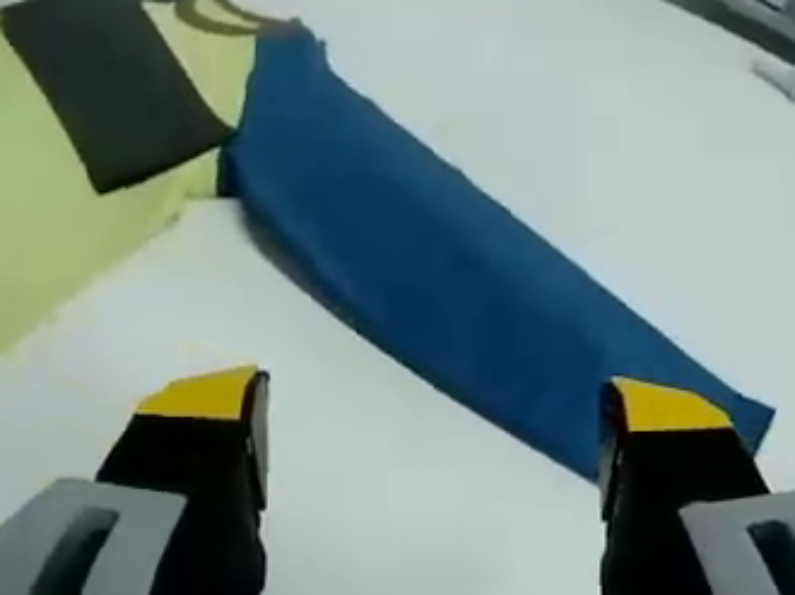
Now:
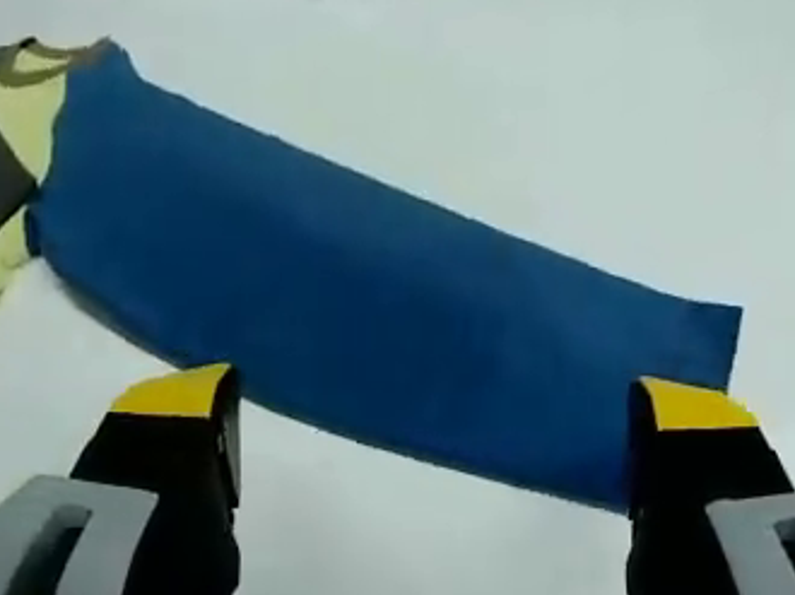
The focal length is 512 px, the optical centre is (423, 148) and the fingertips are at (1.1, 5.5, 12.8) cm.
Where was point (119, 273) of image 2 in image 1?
[313, 238]
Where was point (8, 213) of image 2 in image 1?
[198, 150]
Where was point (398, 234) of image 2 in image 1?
[551, 283]
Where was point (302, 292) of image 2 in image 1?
[472, 303]
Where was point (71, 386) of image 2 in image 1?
[235, 320]
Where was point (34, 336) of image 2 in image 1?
[210, 265]
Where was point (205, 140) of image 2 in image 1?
[396, 152]
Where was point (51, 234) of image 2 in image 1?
[244, 183]
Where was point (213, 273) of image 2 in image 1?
[399, 264]
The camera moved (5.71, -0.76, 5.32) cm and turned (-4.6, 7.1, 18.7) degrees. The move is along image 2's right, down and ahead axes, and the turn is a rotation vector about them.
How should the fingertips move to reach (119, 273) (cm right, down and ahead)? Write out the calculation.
Match in image 1: (313, 238)
Lens distortion: too large to triangulate
Depth by eye ≈ 17.7 cm
Right of the camera ≈ -12.4 cm
Down from the camera ≈ 5.1 cm
Offset = (right, down, depth) − fingertips = (-12.4, 5.1, 17.7) − (1.1, 5.5, 12.8) = (-13.5, -0.4, 4.9) cm
Between the fingers? no
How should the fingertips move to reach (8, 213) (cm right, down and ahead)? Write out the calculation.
Match in image 1: (198, 150)
Lens distortion: too large to triangulate
Depth by eye ≈ 19.8 cm
Right of the camera ≈ -21.5 cm
Down from the camera ≈ 3.4 cm
Offset = (right, down, depth) − fingertips = (-21.5, 3.4, 19.8) − (1.1, 5.5, 12.8) = (-22.6, -2.1, 7.0) cm
Between the fingers? no
